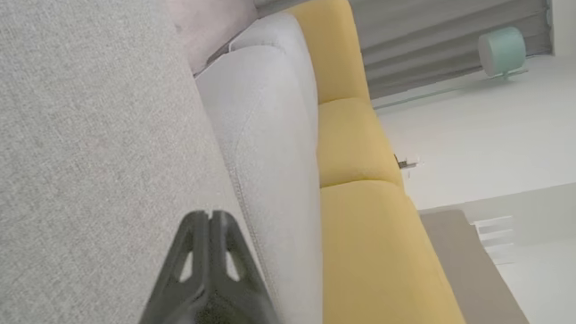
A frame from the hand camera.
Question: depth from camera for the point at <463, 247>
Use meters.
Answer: ~1.769 meters.

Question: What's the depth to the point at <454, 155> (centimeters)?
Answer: ~250.2 centimeters.

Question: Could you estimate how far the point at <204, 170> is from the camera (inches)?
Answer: ~14.4 inches.

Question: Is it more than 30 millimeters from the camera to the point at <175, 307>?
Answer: Yes.

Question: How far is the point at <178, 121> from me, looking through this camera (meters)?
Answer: ~0.337 meters.

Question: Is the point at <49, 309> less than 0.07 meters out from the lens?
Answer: No.

